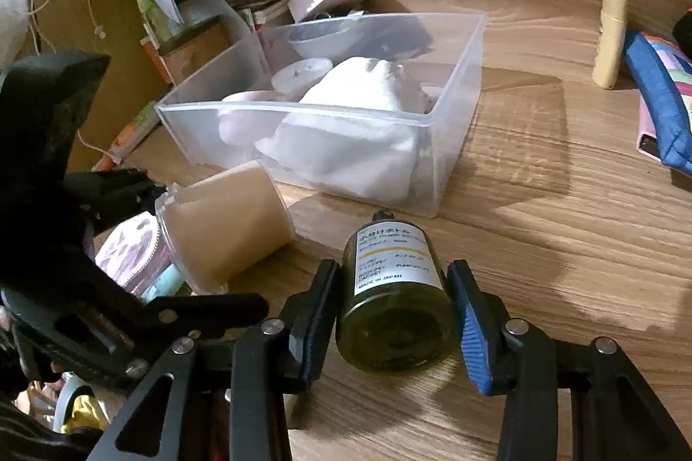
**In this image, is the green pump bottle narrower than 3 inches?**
yep

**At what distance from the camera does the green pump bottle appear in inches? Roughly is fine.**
3

